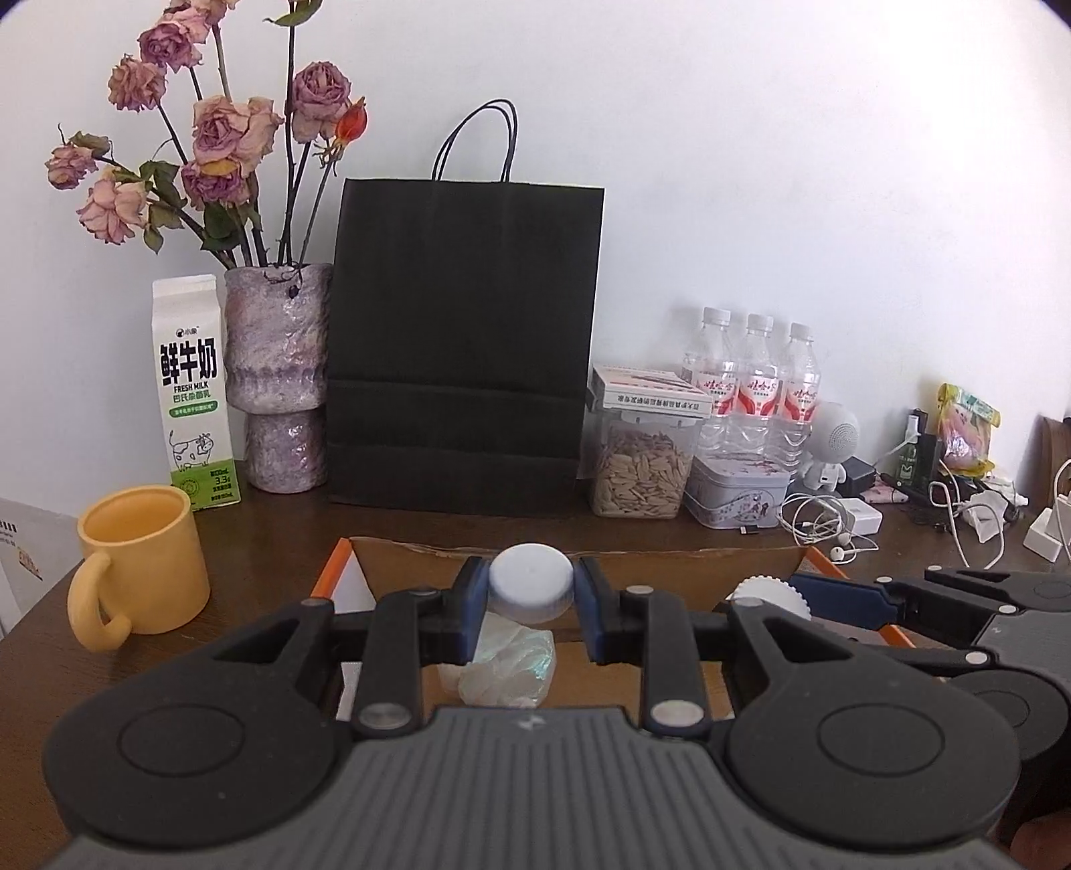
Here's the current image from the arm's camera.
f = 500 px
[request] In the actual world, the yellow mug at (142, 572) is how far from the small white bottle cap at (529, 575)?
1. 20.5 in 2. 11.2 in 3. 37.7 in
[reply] 2
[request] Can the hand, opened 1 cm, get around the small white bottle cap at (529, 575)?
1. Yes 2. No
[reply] 2
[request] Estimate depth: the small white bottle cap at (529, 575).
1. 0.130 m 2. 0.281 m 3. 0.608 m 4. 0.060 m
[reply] 1
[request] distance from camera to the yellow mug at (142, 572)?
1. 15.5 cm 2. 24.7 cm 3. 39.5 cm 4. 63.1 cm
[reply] 2
